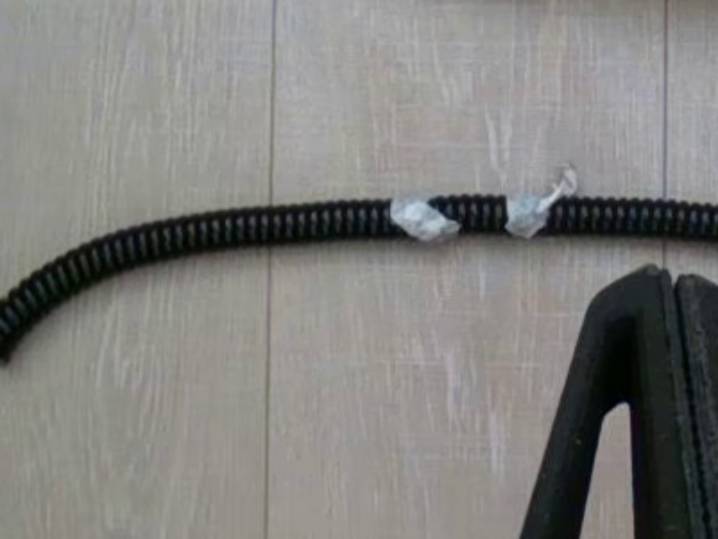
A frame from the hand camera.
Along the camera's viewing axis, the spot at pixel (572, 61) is 0.612 metres out.
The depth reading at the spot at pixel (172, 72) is 0.648 metres.
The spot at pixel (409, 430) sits 0.611 metres from the camera.
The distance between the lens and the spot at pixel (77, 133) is 0.654 metres.
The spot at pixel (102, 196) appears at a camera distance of 0.649 metres.
